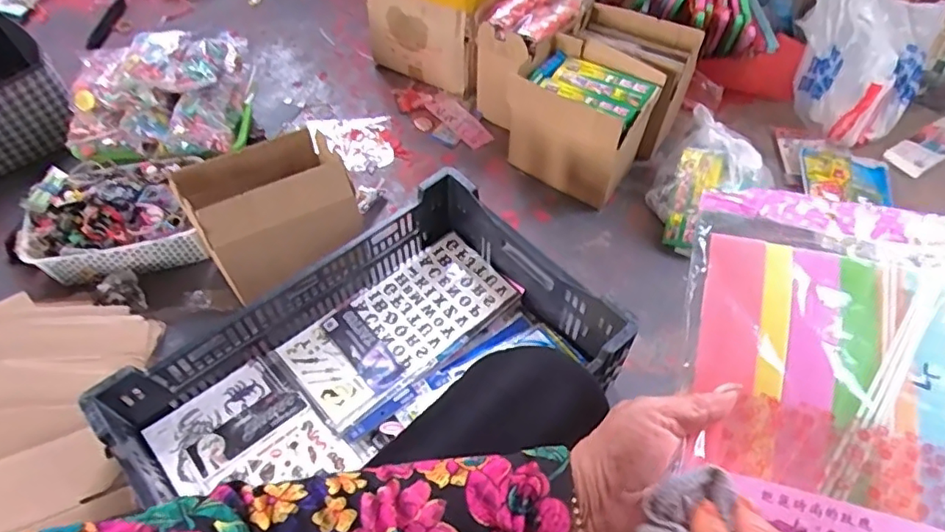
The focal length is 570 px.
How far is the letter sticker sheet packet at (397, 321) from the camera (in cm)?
90.3
